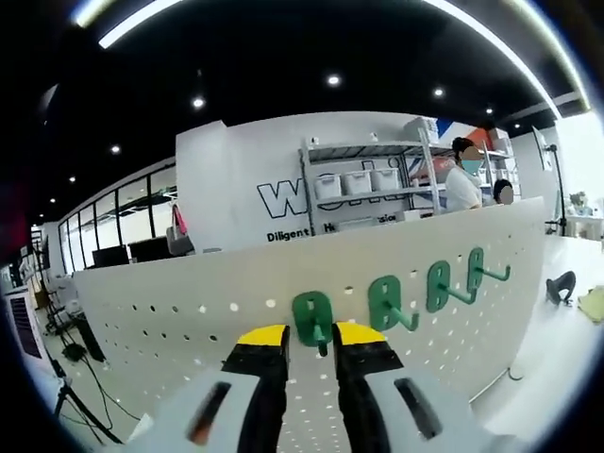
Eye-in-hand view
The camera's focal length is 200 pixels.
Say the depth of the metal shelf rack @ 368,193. The metal shelf rack @ 368,193 is at a depth of 199 cm.
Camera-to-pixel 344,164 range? From where the picture was taken, pixel 344,164 is about 255 cm away.
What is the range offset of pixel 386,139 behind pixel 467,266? The extra depth of pixel 386,139 over pixel 467,266 is 244 cm.
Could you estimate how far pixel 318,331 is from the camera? Seen from the camera, pixel 318,331 lies at a depth of 11 cm.
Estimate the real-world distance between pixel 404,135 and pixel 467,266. Measured in 3D, the distance from pixel 404,135 to pixel 467,266 is 311 cm.
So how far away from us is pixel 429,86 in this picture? The scene depth at pixel 429,86 is 194 cm.
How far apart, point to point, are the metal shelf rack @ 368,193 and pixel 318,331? The distance from the metal shelf rack @ 368,193 to pixel 318,331 is 204 cm.
